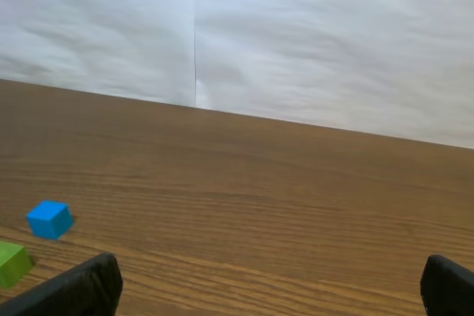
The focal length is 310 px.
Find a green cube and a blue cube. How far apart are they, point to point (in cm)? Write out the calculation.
Green cube: at (1, 264), depth: about 25.7 cm
Blue cube: at (49, 219), depth: about 31.0 cm
Gap across the image: about 3.1 cm
Depth gap = 31.0 - 25.7 = 5.3 cm
Straight-line distance = sqrt(gap across the image^2 + depth gap^2) = sqrt(3.1^2 + 5.3^2) = 6.1 cm
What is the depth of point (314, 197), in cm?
43.0
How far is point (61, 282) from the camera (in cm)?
7.9
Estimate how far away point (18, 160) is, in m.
0.432
